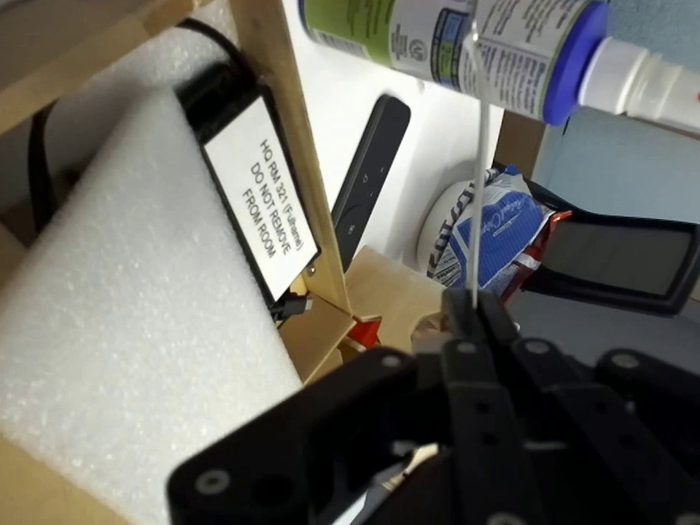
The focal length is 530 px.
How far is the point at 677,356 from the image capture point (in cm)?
225.1

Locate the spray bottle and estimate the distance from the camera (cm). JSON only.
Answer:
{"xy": [440, 51], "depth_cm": 22.7}

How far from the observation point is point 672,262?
41.39 inches

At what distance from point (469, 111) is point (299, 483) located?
0.468 m

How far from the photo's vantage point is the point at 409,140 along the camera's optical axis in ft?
1.392

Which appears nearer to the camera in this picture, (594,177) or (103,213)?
(103,213)

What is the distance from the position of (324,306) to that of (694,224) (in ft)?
3.683

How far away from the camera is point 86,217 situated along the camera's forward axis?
0.151 m

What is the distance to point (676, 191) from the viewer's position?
7.020 feet

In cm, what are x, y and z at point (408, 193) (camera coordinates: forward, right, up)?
(47.0, 5.2, 6.1)

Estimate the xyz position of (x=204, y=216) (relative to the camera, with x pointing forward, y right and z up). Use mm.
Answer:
(211, -56, 18)

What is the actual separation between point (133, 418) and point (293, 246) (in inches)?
5.00

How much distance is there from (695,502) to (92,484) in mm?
151

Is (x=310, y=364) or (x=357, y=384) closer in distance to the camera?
(x=357, y=384)

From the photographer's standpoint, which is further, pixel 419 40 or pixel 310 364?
pixel 310 364

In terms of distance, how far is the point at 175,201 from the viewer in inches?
7.55

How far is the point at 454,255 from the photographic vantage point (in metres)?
0.475

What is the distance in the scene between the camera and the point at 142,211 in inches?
6.82
